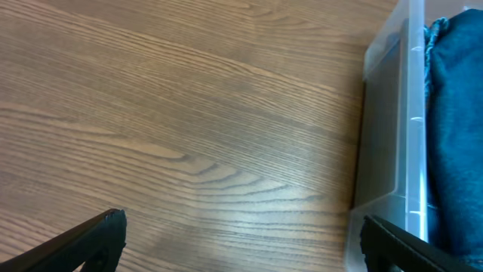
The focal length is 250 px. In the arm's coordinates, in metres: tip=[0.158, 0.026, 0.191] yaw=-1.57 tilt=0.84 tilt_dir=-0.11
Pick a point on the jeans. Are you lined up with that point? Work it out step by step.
Jeans: pixel (454, 122)
Spot straight below the gripper: (220, 229)
Offset right in the picture ≈ 0.211 m
Offset up in the picture ≈ 0.094 m
Picture right, in the arm's axes = (cos(yaw), sin(yaw)) = (cos(-1.57), sin(-1.57)) = (0.001, -1.000)
Picture up, in the arm's axes = (-sin(yaw), cos(yaw)) = (1.000, 0.001)
Move = offset right × picture right + offset up × picture up = 0.211 × (0.001, -1.000) + 0.094 × (1.000, 0.001) = (0.094, -0.211) m
Target = tip + move = (0.158, 0.026) + (0.094, -0.211) = (0.252, -0.185) m
Length of the move = √(0.094² + (-0.211)²) = 0.231 m
Lined up (within 0.02 m)? 0.231 ≥ 0.02, so no
